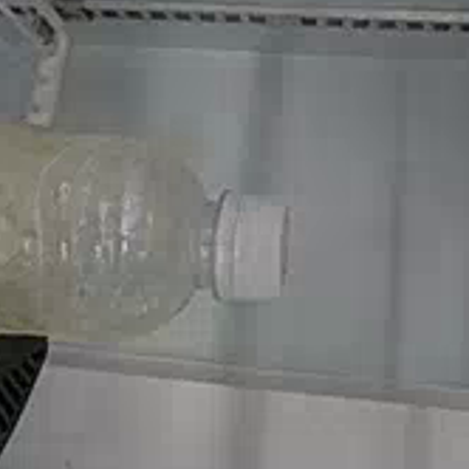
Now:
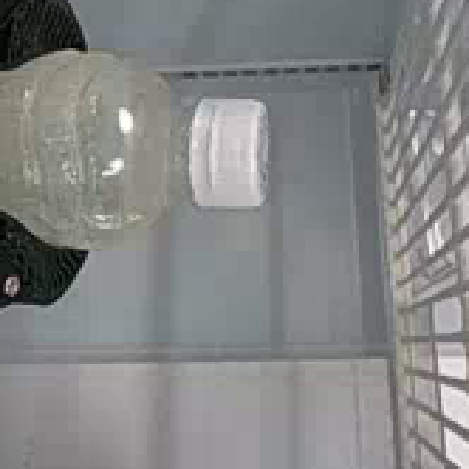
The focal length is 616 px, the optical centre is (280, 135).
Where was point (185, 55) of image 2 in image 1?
out of view
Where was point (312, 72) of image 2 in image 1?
[468, 30]
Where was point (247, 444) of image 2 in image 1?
out of view
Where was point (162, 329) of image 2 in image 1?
[245, 338]
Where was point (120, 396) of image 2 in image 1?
[187, 421]
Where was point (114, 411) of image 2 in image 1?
[178, 439]
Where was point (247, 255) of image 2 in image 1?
[360, 257]
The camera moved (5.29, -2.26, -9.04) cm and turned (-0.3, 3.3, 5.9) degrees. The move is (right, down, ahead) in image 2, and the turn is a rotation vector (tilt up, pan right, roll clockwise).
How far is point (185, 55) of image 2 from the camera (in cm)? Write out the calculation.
Same point in image 1: out of view, so can't triangulate
Depth ≈ 40.5 cm
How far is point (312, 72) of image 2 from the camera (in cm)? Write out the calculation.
Same point in image 1: (468, 30)
Lens distortion: small
Without the rotation = (468, 30) rotated by (0.3, -3.3, -5.9) degrees = (418, 12)
Disparity in x = 418 − 312 = 106 px
Pixels from centre = 418 − 280 = 138 px
Depth = (focal length × move right − pixels from centre × move ahead) / disparity = (616 × 5.29 − 138 × (-9.04)) / 106 = (3258.64 − (-1247.52)) / 106 = 4506.16 / 106 = 42.5 cm
